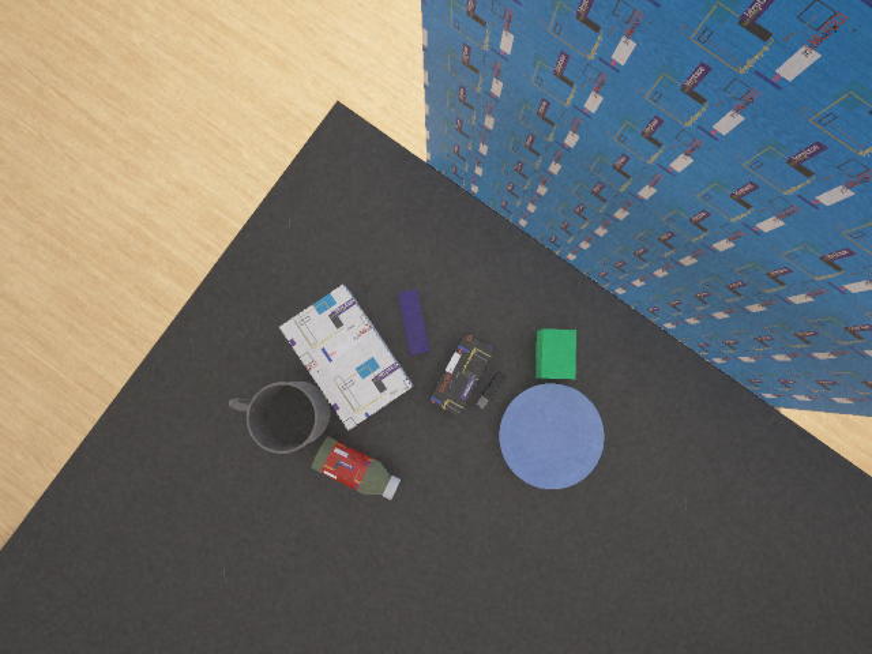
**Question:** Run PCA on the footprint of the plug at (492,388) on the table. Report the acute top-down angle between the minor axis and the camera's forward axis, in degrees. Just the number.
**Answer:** 54

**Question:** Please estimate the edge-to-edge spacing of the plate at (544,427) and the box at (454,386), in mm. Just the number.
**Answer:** 54

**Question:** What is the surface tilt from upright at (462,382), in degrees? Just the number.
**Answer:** 90

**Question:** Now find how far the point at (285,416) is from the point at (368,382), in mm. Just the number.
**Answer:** 146

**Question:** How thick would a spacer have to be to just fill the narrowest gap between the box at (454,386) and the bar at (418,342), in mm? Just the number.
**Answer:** 30

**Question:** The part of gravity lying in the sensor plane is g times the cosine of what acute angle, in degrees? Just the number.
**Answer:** 86

